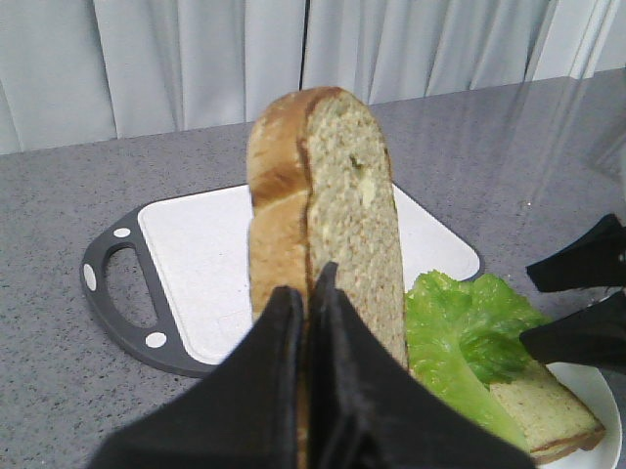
Distance from camera to point (495,213) minus distance to the slice seen at (333,195): what is it?
433 mm.
farther from camera: point (328,296) than point (411,191)? Return a boolean.
False
Please estimate how far the slice seen at (333,195) lies from point (564,269).
271 mm.
What's the depth of point (434,434) in this frame?
63 mm.
